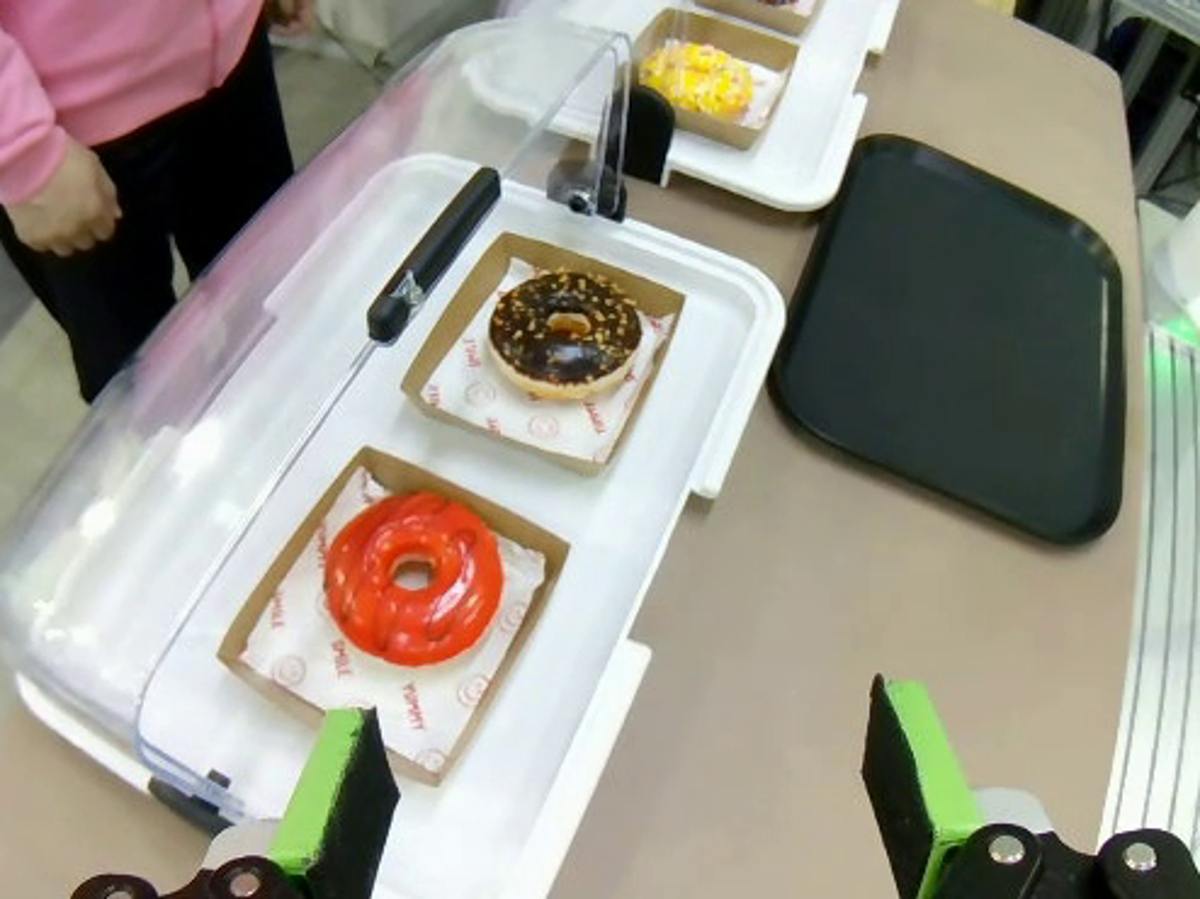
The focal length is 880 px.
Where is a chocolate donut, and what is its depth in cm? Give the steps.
Location: (567, 326)
Endpoints: (489, 328), (639, 341)
Span in pixels = sqrt((639 - 489)^2 + (341 - 328)^2) = 151 px
Real span: about 9.2 cm
Depth = focal length * real span / span in pixels = 880 * 9.2 / 151 = 53.6 cm
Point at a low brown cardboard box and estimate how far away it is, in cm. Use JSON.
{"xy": [756, 47], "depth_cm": 73.3}
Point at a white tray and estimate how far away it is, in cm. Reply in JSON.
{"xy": [793, 168], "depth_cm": 66.4}
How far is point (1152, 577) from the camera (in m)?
0.64
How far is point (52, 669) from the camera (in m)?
0.27
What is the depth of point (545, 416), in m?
0.53
